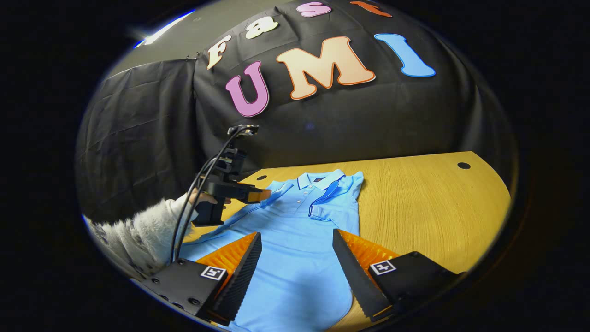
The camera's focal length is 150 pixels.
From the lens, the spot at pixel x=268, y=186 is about 58.9 cm away.
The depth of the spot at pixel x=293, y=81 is 53.5 cm.
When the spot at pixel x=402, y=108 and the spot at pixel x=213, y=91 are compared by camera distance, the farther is the spot at pixel x=213, y=91.
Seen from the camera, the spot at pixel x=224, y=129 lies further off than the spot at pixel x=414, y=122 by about 43.5 cm.
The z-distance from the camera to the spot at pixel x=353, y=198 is 32.3 cm.
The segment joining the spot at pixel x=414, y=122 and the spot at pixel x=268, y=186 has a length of 66.0 cm.
